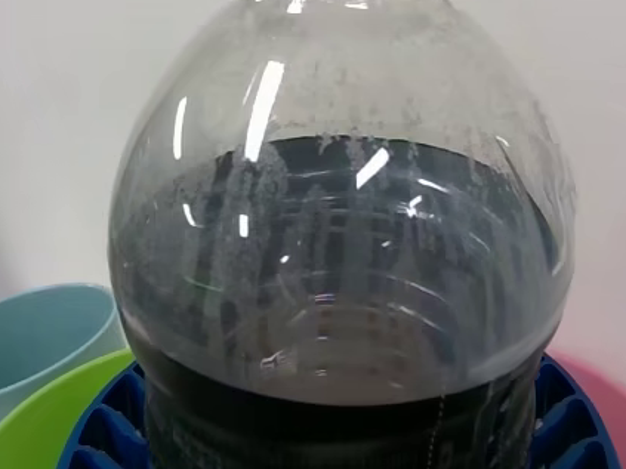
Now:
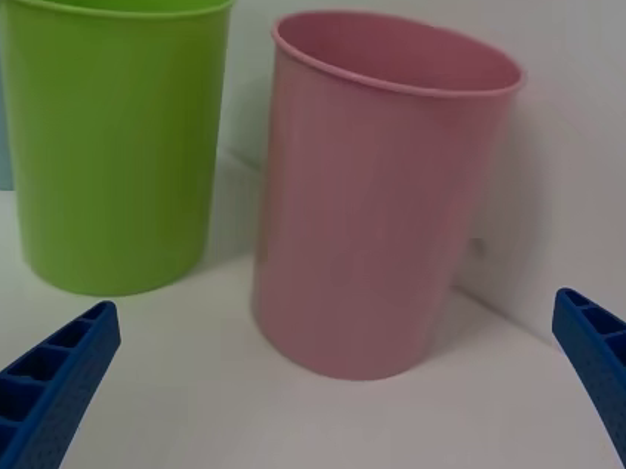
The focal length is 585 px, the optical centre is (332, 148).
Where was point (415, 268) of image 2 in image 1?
out of view
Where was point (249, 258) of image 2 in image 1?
out of view
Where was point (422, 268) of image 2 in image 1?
out of view
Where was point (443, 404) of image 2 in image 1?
out of view
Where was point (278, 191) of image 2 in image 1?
out of view
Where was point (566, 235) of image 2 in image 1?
out of view
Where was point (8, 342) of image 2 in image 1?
out of view
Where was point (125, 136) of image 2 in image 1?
out of view
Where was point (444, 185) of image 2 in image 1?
out of view
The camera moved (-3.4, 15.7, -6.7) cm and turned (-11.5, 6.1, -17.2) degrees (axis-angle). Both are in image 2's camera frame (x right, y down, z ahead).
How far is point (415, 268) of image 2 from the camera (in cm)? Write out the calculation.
In image 1: out of view, so can't triangulate
Depth ≈ 37.4 cm
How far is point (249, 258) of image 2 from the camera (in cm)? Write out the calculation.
In image 1: out of view, so can't triangulate
Depth ≈ 51.8 cm
